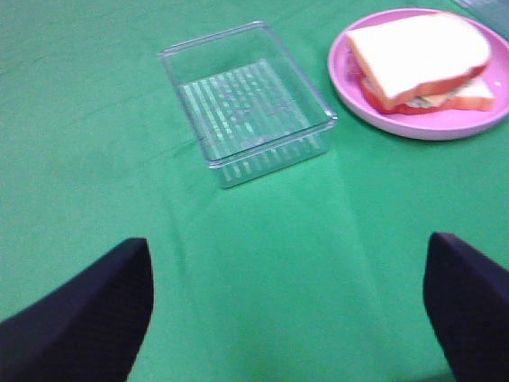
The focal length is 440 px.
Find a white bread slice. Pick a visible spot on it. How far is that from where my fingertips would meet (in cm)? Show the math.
Where the fingertips would meet: pixel (286, 266), depth ≈ 12.1 cm
White bread slice: pixel (411, 57), depth ≈ 47.5 cm
Forward = object depth - fingertip depth = 47.5 - 12.1 = 35.4 cm
Right of the fingertips ≈ 13.3 cm
Down from the fingertips ≈ -13.0 cm
Total distance = √(forward² + right² + down²) = √(35.4² + 13.3² + (-13.0)²) = 40.0 cm
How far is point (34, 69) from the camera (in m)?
0.58
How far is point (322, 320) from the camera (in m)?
0.35
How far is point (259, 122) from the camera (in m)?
0.50
